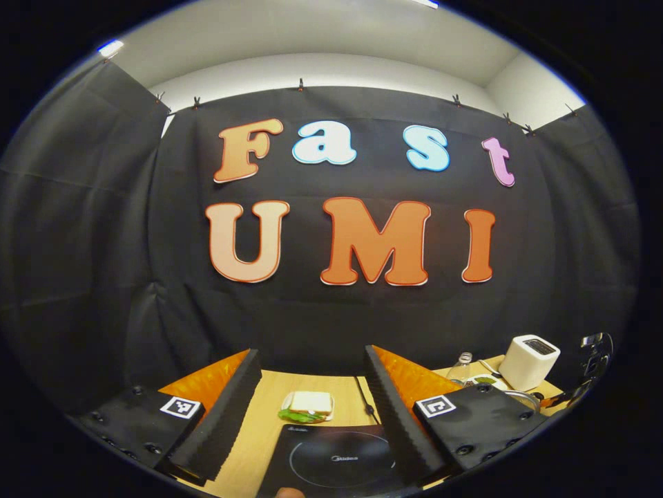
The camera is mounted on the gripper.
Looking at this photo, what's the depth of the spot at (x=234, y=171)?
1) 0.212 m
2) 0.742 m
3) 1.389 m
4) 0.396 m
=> 2) 0.742 m
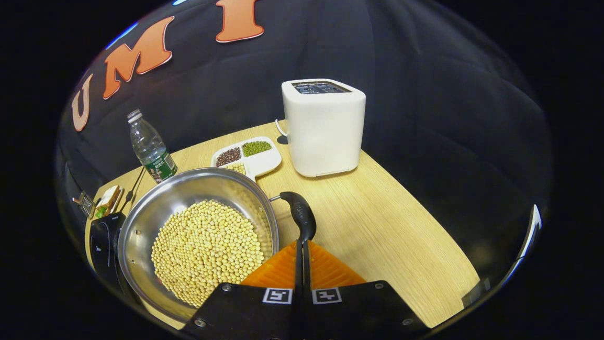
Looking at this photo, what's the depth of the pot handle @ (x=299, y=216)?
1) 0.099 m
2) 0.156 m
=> 2) 0.156 m
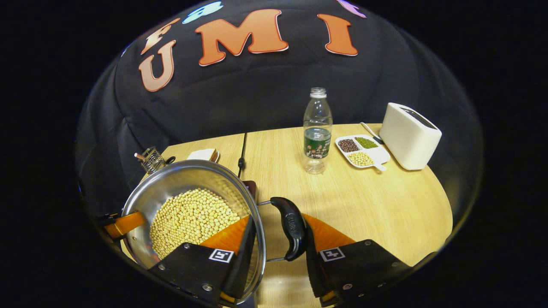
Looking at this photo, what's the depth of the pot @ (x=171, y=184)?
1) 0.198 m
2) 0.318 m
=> 1) 0.198 m
